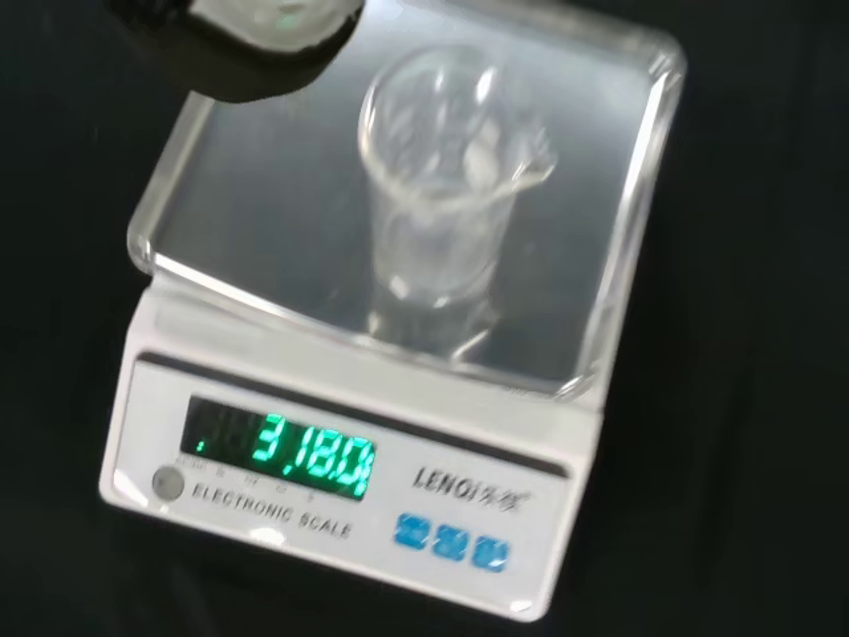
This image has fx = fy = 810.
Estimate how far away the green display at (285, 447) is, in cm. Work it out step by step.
True size ~ 7.6 cm
Edge pixels: (186, 420), (370, 471)
Size in the image = sqrt((370 - 186)**2 + (471 - 420)**2) = 191 px
Distance from the camera = focal length * true size / size in the image = 810 * 7.6 / 191 = 32.2 cm
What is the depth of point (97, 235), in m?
0.38
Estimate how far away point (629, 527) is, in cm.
35.5
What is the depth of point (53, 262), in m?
0.38
